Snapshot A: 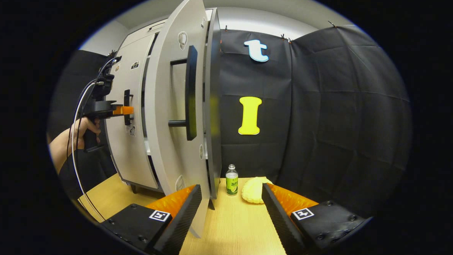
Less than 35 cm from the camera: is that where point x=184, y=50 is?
yes
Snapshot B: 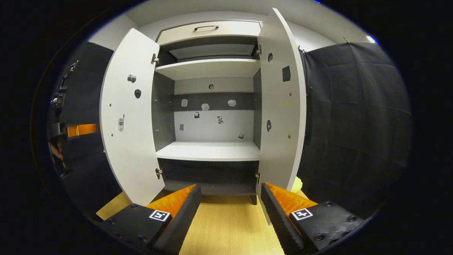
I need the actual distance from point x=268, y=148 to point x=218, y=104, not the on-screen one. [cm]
about 45.3 cm
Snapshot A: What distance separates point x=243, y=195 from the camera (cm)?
about 50.3 cm
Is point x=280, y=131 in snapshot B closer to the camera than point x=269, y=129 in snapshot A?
yes
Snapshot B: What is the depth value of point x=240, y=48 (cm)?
about 54.8 cm
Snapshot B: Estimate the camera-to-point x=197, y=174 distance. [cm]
about 65.8 cm
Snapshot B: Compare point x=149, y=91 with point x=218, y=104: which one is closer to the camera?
point x=149, y=91
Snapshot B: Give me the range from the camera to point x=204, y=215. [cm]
about 44.2 cm
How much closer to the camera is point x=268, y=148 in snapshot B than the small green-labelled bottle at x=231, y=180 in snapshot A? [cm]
15.3 cm
